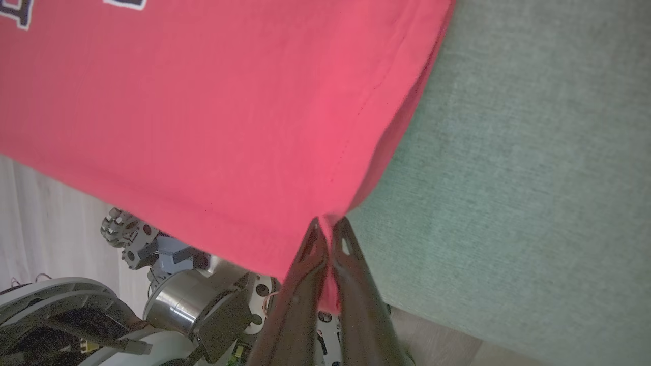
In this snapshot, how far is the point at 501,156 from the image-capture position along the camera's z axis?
3.96 inches

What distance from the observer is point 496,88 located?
0.323 feet

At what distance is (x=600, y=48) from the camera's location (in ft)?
0.273

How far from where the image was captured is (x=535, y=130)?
3.75 inches
